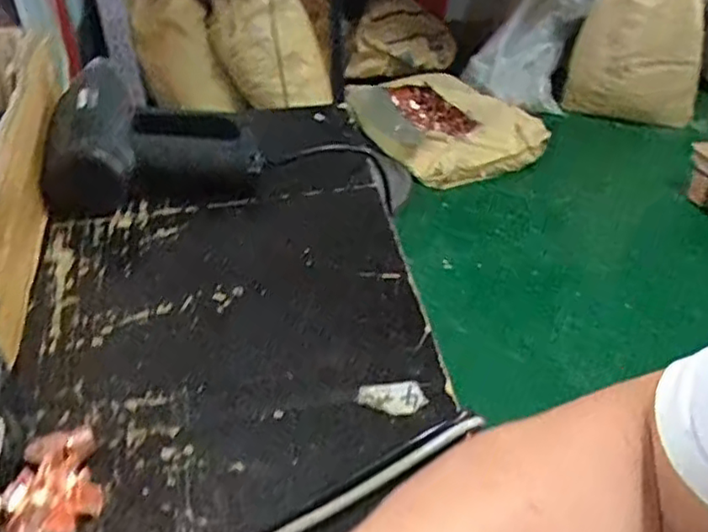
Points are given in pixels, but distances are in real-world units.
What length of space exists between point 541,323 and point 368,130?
3.003 ft

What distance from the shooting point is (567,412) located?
313 mm

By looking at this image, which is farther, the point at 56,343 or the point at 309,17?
the point at 309,17

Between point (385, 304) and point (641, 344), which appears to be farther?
point (641, 344)

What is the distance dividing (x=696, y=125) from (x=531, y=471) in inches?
96.64

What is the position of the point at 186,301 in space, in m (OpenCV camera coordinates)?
(-0.123, 0.026, 0.492)

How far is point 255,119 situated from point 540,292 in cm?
124.6

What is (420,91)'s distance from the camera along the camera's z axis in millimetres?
2771

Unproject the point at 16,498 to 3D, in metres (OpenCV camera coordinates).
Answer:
(-0.178, 0.123, 0.355)

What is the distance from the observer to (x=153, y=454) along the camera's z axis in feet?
1.273

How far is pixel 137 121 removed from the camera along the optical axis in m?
0.642

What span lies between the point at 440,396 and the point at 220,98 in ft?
7.082

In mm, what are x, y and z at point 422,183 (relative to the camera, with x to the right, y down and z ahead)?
(223, -270, 2191)

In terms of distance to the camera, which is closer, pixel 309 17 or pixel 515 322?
pixel 515 322

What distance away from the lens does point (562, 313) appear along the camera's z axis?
171.4 cm

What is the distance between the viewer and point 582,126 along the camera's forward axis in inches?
93.63

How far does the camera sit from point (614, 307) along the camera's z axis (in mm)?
1656

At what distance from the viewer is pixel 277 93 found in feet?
6.630

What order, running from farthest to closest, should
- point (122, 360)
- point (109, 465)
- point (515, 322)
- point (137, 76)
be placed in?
point (137, 76), point (515, 322), point (122, 360), point (109, 465)

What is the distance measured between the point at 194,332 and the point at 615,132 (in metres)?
2.239

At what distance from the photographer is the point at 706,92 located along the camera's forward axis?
8.226ft

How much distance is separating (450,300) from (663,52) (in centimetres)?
112.2

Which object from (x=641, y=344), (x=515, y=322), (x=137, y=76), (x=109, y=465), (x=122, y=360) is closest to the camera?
(x=109, y=465)
